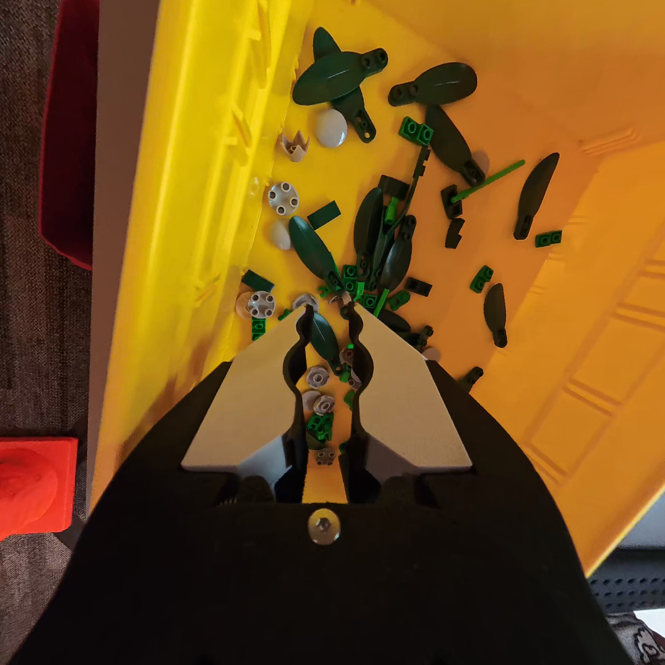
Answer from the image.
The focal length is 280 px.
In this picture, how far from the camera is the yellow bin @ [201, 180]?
Somewhere near 2.7 in.
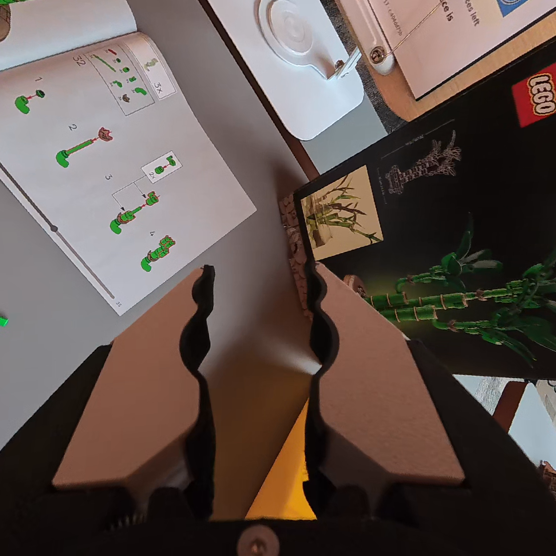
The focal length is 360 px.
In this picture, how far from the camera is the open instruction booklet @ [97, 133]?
Somewhere near 11.7 in.
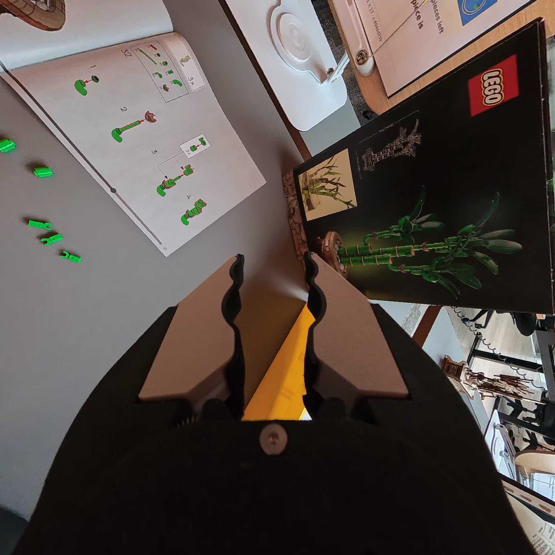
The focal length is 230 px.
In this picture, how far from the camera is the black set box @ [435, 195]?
Somewhere near 8.1 in.
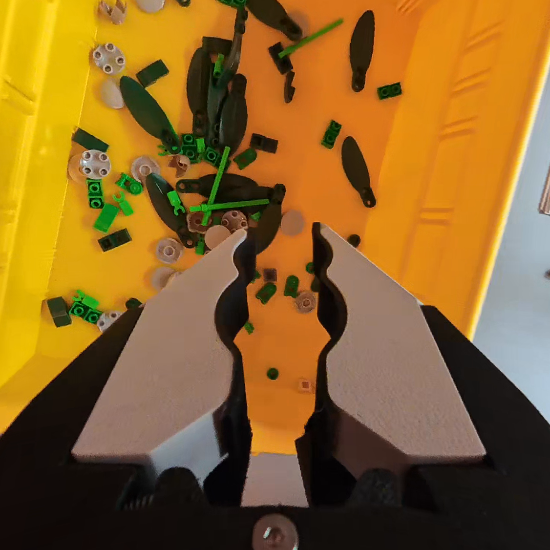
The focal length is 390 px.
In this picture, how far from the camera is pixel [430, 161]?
Somewhere near 8.6 in.
